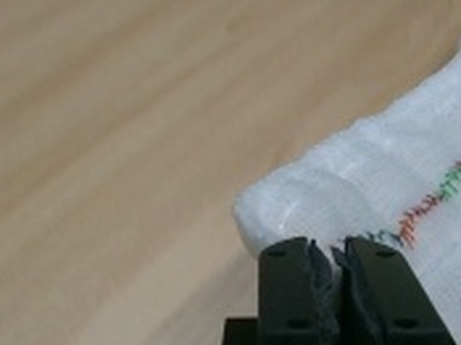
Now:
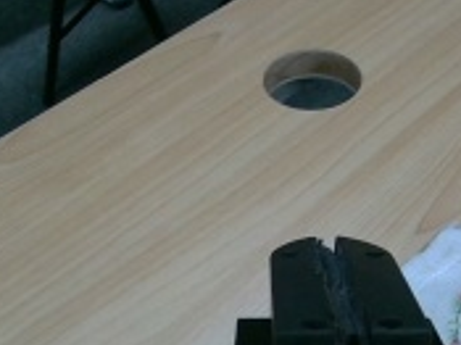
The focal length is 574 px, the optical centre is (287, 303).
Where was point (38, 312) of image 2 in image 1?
[11, 18]
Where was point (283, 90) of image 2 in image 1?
out of view
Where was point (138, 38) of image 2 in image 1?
out of view
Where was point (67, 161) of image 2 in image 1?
out of view
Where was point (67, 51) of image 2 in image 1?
out of view
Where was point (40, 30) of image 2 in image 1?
out of view
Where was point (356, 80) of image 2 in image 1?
out of view
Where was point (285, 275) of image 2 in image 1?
on the gripper
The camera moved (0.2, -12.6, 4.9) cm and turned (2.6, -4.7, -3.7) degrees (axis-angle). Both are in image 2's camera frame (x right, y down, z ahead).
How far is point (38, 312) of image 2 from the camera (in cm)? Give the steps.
Same point in image 1: (11, 18)
Lens distortion: small
Corrected for the turn = (11, 18) rotated by (-2.6, 4.7, 3.7) degrees = (89, 44)
Parallax in y = 44 - 312 = -268 px
Pixels from centre = 44 - 303 = -259 px
Depth = (focal length × move down - pixels from centre × move ahead) / parallax = (574 × (-12.6) - (-259) × 4.9) / (-268) = (-7232.4 - (-1269.1)) / (-268) = -5963.3 / (-268) = 22.3 cm
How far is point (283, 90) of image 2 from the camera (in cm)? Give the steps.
Same point in image 1: out of view, so can't triangulate
Estimated depth ≈ 30.2 cm
